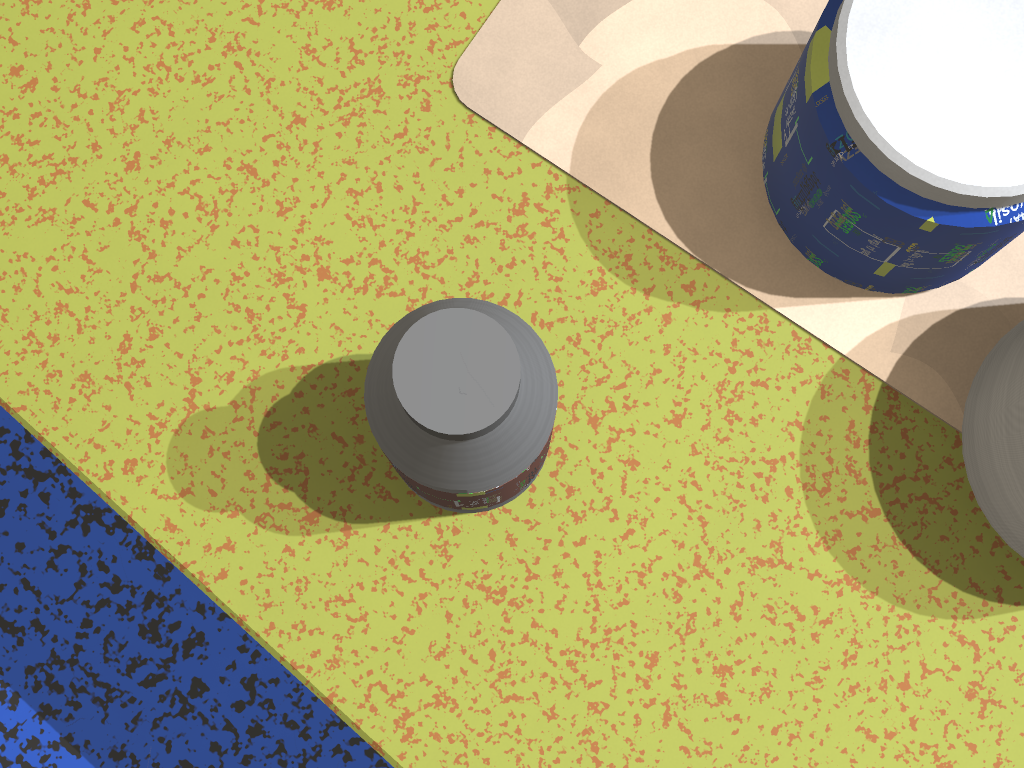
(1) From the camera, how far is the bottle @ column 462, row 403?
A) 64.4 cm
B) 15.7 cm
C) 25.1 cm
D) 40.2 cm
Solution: D
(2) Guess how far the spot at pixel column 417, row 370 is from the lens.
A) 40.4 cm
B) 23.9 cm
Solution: A
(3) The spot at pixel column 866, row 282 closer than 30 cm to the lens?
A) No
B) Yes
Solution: A
